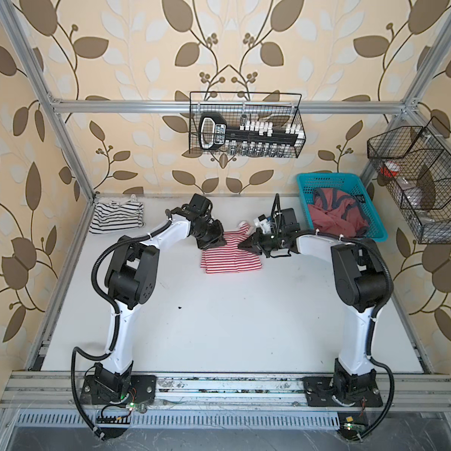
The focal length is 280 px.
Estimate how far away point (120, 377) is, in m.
0.649
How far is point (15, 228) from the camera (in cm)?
80.1
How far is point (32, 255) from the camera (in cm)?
88.8
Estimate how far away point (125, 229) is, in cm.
110.0
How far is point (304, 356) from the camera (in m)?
0.843
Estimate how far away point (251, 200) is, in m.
1.222
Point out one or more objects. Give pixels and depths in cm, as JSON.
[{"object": "black white striped tank top", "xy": [111, 215], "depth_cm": 112.2}, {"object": "aluminium front rail", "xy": [21, 390], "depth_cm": 76.7}, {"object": "black vial rack", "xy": [253, 138], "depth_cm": 84.9}]
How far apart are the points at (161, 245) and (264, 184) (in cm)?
73.6
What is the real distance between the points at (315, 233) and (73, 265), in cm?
84.8
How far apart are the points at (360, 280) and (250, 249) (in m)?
0.410
